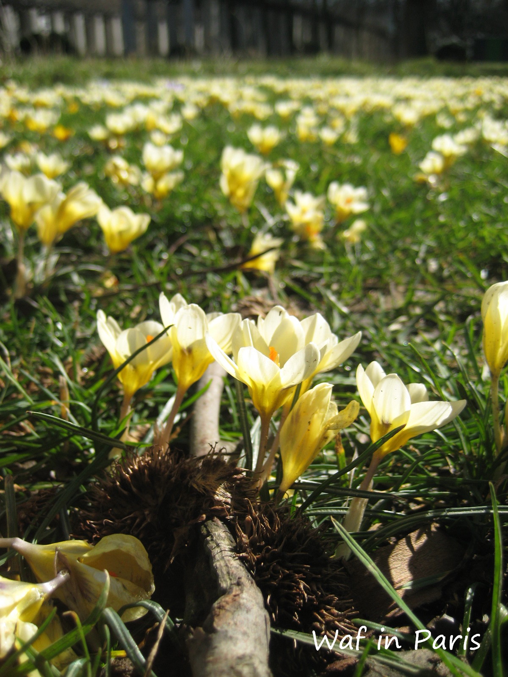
Q: Find the depth of the crocus petal at x=432, y=416. Report lengths in centimetres. Round it. Don't use digits.
A: twenty-two centimetres
Q: Estimate the camera's range to the white crocus flower at x=191, y=345. Report lengths in centimetres. Round it. Don't use digits.
A: twenty-four centimetres
Q: Camera-to-spiky chestnut husk at x=162, y=499 range (centimetres)? Round it. Don't use digits.
A: twenty-three centimetres
Q: How far off is the flower stem at x=357, y=507 from whoever took this picture (centimetres)? Round it. Don't use digits.
A: twenty-three centimetres
Q: What margin of depth does the wooden twig at x=207, y=411 have over the pale yellow bloom at x=399, y=408 (centimetres)? Round it. Don't use digits.
A: seven centimetres
Q: What's the distance from my viewpoint to the point at x=419, y=538 (centimetres)? Round it. Don't use digits.
A: twenty-five centimetres
Q: Taking depth into account, what's the distance between the crocus petal at x=432, y=416 and the flower stem at x=357, y=507 (centimetres)? Round it. Don't use digits.
A: four centimetres
